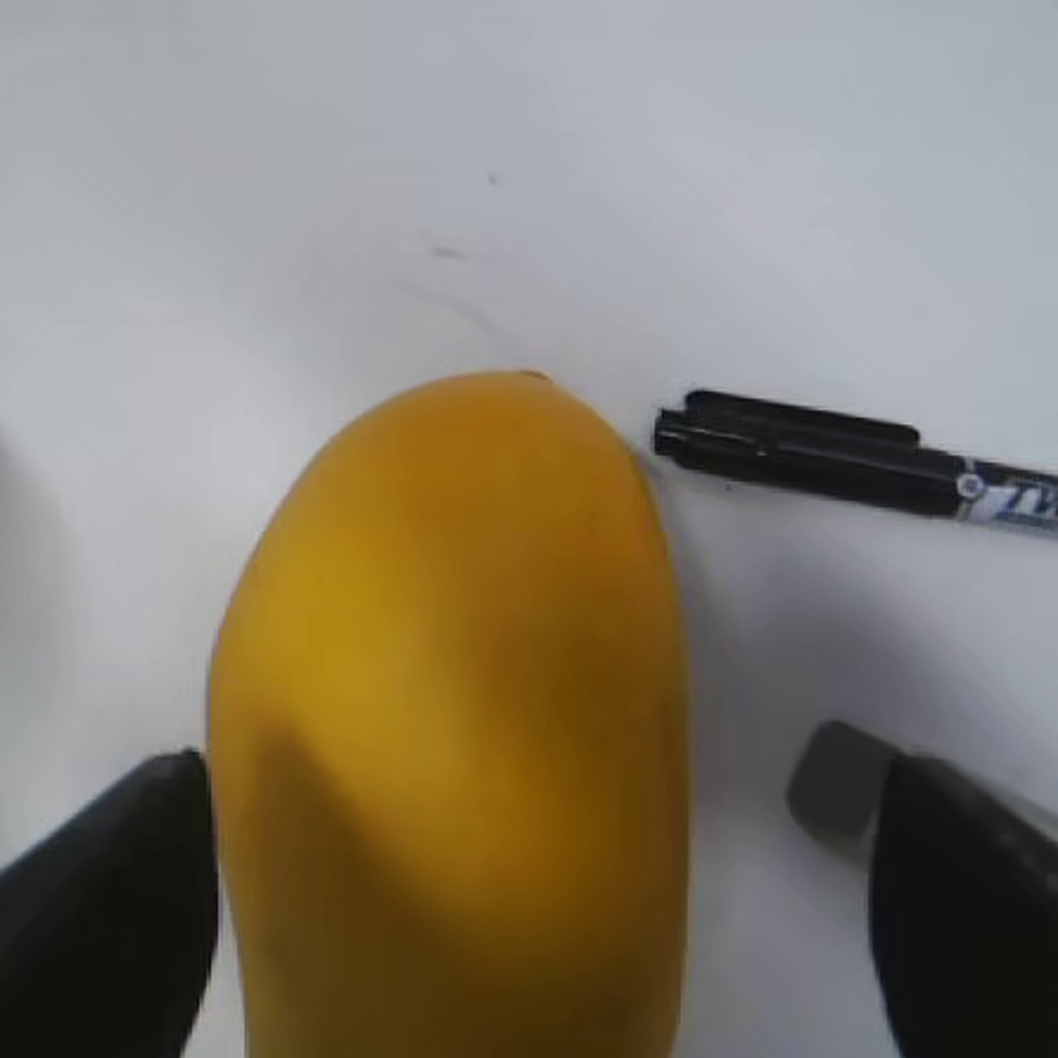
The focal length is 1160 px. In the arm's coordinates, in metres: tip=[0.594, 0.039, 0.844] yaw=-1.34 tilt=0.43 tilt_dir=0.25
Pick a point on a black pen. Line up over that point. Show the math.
Black pen: at (748, 440)
Spot straight below the gripper: (534, 752)
Offset right in the picture ≈ 0.033 m
Offset up in the picture ≈ 0.049 m
Picture right, in the arm's axes = (cos(yaw), sin(yaw)) = (cos(-1.34), sin(-1.34)) = (0.229, -0.973)
Picture up, in the arm's axes = (-sin(yaw), cos(yaw)) = (0.973, 0.229)
Move = offset right × picture right + offset up × picture up = 0.033 × (0.229, -0.973) + 0.049 × (0.973, 0.229) = (0.055, -0.021) m
Target = tip + move = (0.594, 0.039) + (0.055, -0.021) = (0.649, 0.018) m
Length of the move = √(0.055² + (-0.021)²) = 0.059 m
Lined up before moving (within 0.02 m)? 0.059 ≥ 0.02, so no
